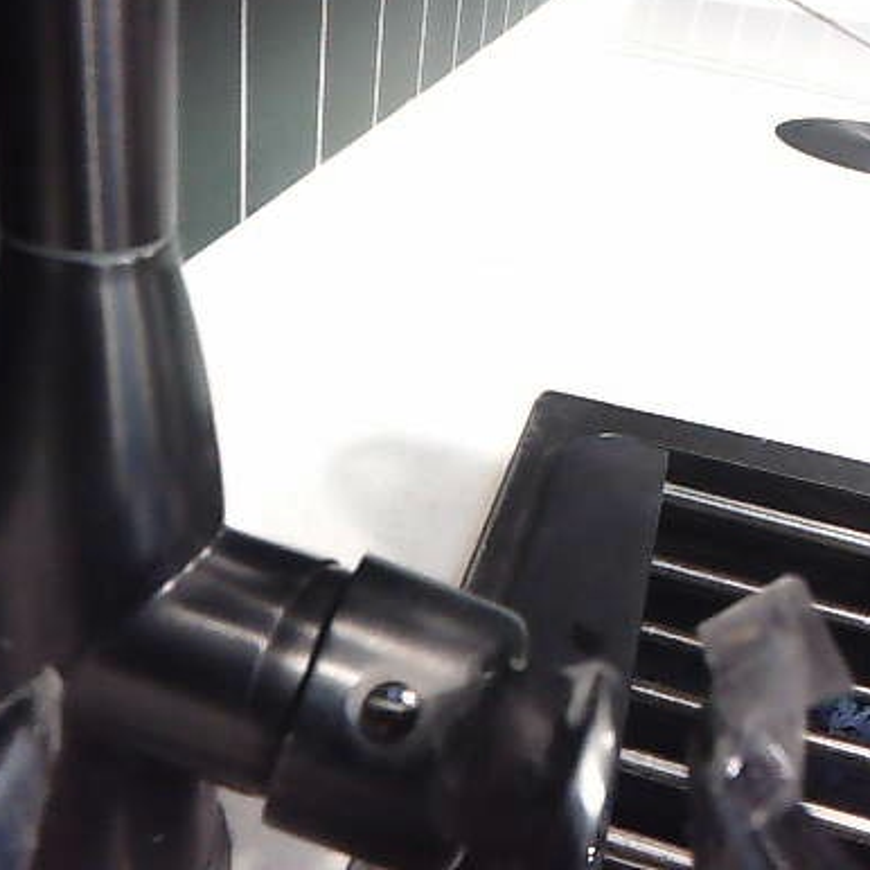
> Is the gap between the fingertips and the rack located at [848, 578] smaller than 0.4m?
Yes.
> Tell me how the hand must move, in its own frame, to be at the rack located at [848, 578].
Right by 0.145m, down by 0.174m, forward by 0.214m.
